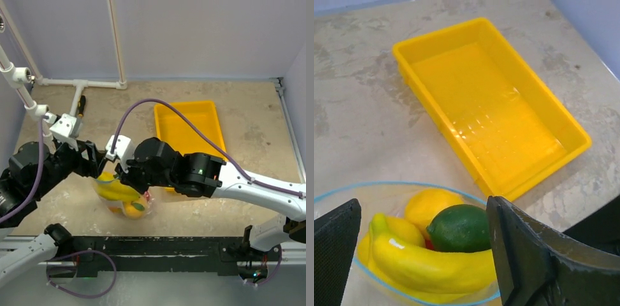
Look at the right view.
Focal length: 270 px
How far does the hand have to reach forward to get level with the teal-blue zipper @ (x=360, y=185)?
I'd say 19.5 cm.

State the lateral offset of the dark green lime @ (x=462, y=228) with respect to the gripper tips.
Close to 2.7 cm right.

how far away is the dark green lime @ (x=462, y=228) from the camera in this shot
Close to 26.9 cm.

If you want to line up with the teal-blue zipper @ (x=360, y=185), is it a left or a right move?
Hmm, left.

